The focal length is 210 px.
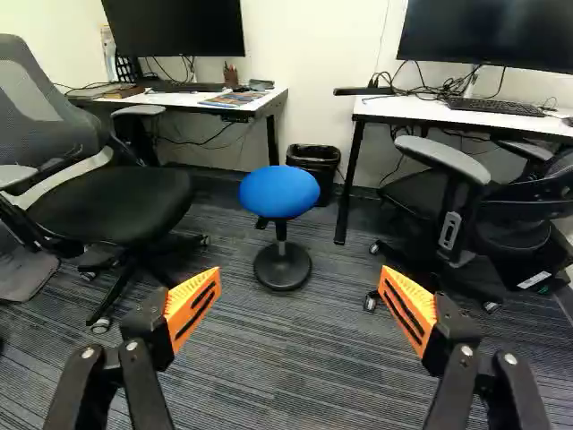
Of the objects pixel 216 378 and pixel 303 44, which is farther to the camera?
pixel 303 44

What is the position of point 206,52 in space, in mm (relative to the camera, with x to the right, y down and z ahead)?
(-509, -994, 1220)

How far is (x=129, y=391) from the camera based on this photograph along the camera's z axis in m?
0.082

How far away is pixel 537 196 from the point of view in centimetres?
49.7

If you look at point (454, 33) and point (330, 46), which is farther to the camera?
point (330, 46)

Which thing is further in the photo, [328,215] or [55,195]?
[328,215]

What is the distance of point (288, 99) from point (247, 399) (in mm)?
1673

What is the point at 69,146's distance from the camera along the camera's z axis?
0.788 meters

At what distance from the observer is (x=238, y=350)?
90.3 cm

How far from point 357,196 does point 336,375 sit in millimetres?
1297

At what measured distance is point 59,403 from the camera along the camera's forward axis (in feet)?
0.245

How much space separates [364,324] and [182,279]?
3.210 ft

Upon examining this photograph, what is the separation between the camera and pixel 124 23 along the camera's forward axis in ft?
3.826

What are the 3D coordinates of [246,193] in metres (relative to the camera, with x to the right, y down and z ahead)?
(-0.173, -0.110, 0.774)

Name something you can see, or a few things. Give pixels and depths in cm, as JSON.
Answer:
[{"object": "black bin", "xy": [313, 161], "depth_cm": 142.4}, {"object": "blue stool", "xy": [278, 193], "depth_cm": 76.7}, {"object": "striped carpet", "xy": [295, 375], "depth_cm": 83.7}]

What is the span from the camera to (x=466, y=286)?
1.147m

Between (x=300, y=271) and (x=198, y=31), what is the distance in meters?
1.426

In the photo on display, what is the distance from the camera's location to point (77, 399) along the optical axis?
0.078 meters
